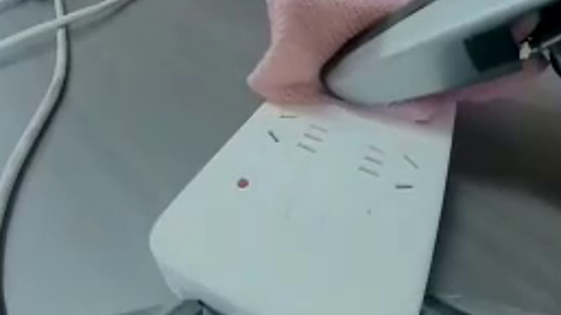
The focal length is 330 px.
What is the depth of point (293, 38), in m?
0.119
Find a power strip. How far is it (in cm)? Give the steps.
Pixel: (313, 208)
Edge pixels: (161, 214), (431, 256)
Apparent size = sqrt((431 - 161)^2 + (256 - 214)^2) = 273 px
True size ≈ 8.8 cm
Distance from the camera = focal length * true size / apparent size = 330 * 8.8 / 273 = 10.6 cm
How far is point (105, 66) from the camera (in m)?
0.206
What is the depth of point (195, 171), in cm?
15.0
